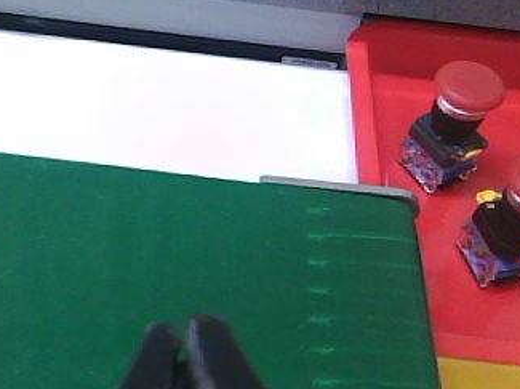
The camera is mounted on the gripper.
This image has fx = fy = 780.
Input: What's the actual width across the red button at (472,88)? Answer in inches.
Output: 1.4 inches
